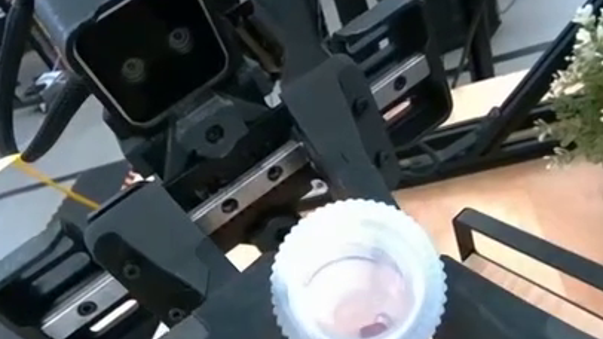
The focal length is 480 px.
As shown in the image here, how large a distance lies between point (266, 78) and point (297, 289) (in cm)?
11.4

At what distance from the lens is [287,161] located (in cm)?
18.2

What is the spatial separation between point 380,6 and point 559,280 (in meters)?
0.152

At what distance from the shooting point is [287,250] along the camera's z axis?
94 mm

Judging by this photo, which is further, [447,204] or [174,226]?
[447,204]

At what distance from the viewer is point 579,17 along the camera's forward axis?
1.198ft

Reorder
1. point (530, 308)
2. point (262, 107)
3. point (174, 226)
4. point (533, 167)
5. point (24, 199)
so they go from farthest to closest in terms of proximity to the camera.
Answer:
1. point (24, 199)
2. point (533, 167)
3. point (262, 107)
4. point (174, 226)
5. point (530, 308)

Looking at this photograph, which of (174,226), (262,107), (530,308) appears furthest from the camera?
(262,107)

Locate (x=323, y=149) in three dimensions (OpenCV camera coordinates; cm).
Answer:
(0.7, -0.6, 15.9)

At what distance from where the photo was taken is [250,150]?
0.180m

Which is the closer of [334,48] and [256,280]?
[256,280]

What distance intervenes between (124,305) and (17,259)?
38 millimetres

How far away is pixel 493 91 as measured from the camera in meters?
0.612

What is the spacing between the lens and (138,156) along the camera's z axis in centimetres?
17.6

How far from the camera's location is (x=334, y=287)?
91mm

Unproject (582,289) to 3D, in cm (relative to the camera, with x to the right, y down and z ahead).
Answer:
(13.1, 5.6, 21.5)

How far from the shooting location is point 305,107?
0.538ft

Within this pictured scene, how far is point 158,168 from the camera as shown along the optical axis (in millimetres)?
178

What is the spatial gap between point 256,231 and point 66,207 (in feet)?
9.370

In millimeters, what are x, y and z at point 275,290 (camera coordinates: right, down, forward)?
(-5, 23, 90)

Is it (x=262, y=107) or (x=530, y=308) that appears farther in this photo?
(x=262, y=107)

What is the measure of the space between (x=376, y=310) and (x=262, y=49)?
13.1 centimetres

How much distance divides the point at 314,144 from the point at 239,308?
3.49 inches
